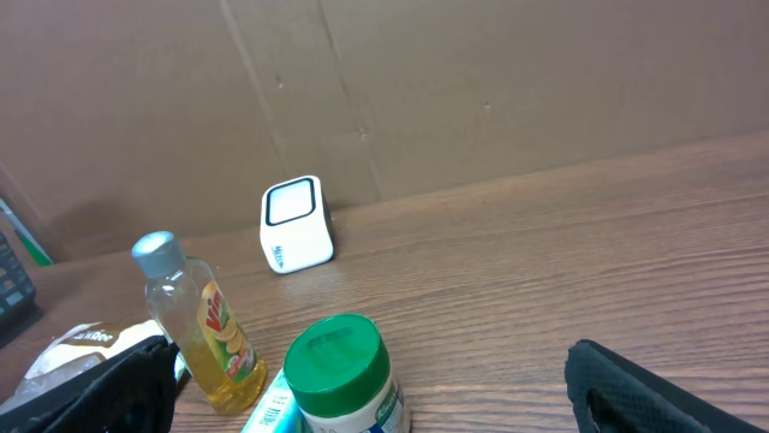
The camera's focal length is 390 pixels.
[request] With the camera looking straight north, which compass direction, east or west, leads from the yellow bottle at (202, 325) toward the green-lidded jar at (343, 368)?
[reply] east
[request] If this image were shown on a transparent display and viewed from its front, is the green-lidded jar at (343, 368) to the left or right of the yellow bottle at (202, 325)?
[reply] right
